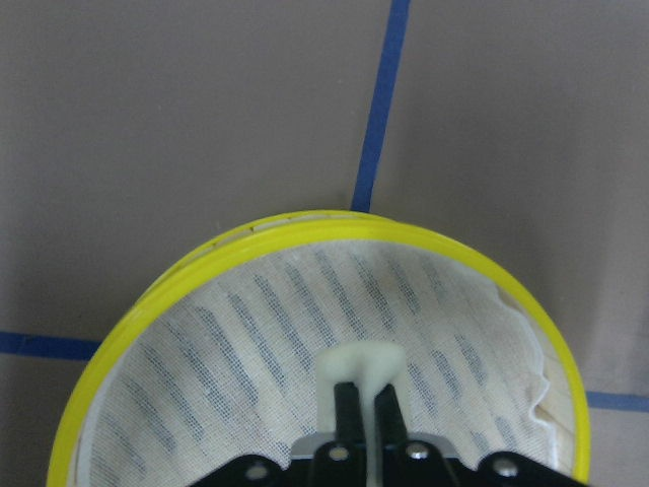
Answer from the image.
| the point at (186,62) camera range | 21.4 centimeters |
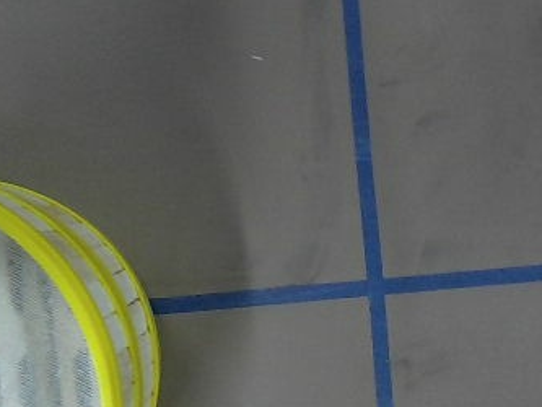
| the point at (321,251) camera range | 44.5 centimeters |
